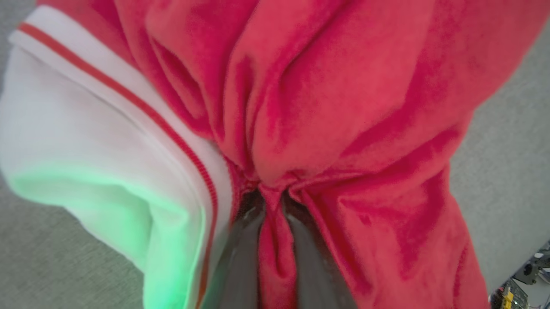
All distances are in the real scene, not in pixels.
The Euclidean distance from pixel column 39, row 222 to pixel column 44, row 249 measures 1.3 cm.
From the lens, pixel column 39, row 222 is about 9.3 cm away.
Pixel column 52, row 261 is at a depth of 9.5 cm.
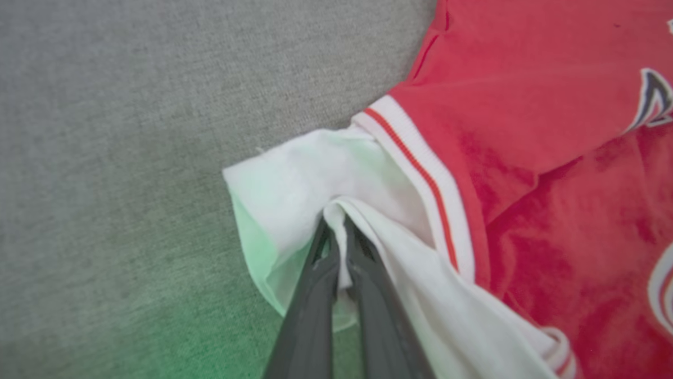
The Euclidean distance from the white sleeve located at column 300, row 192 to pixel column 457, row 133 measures 6.4 cm.
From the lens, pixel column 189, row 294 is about 9.3 cm away.
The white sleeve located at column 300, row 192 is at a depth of 9.3 cm.
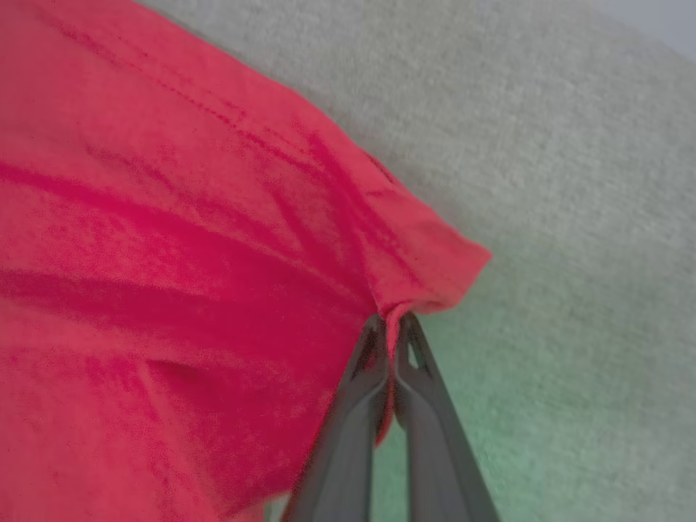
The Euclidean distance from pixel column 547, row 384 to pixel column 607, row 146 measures 9.2 cm.
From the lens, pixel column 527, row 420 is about 11.6 cm away.
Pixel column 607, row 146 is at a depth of 12.6 cm.
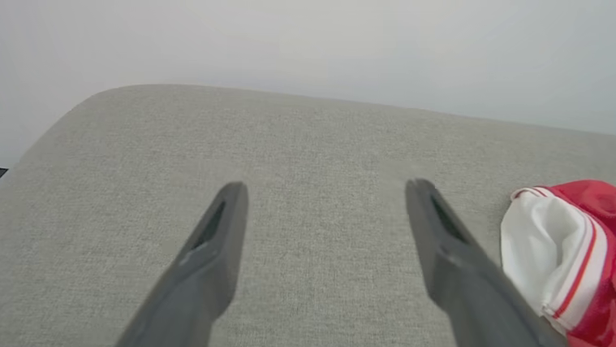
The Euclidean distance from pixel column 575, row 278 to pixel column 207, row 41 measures 50.1 cm.
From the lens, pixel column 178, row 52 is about 56.5 cm away.
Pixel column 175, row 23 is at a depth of 53.7 cm.
